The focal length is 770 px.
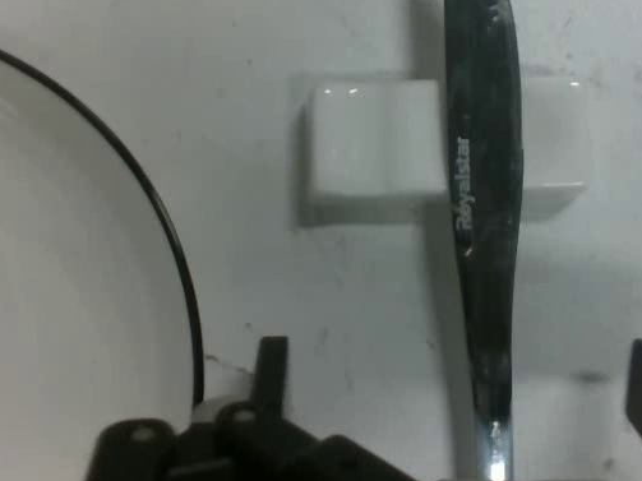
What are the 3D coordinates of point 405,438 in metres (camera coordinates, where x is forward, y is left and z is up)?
(0.216, -0.023, -0.055)

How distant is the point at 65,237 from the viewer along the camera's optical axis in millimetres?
219

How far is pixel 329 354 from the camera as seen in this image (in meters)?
0.218

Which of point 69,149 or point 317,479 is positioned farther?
point 69,149

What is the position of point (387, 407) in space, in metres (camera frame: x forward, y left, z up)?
(0.217, -0.018, -0.047)

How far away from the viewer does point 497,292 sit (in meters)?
0.203

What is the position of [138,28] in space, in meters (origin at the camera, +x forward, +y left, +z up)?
(0.227, 0.054, 0.063)

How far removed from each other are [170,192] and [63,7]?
0.210 ft

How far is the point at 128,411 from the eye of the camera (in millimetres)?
215

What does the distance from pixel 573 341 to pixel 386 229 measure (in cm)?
6.1

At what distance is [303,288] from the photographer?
0.220m

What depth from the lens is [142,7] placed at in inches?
8.96

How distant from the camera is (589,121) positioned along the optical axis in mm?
204

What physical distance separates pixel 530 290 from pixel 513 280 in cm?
1.5

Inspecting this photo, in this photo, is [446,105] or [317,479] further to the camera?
[446,105]

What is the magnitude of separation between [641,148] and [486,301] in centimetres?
6.6

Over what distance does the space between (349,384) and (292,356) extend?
0.018 m

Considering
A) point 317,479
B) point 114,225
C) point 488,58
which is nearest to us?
point 317,479

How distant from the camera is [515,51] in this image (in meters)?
0.197

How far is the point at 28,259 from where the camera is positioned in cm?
21.9

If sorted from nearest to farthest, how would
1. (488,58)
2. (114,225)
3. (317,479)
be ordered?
(317,479), (488,58), (114,225)

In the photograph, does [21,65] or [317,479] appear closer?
[317,479]
